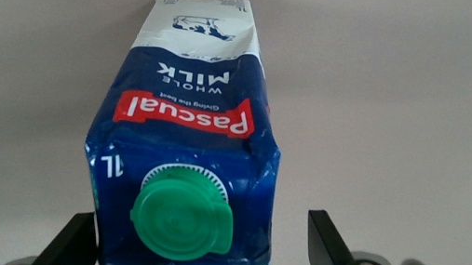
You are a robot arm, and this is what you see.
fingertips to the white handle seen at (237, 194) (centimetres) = not in view
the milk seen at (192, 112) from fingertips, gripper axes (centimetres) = left: 0.3, up: 5.0 and back: 0.9
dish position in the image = dish not visible
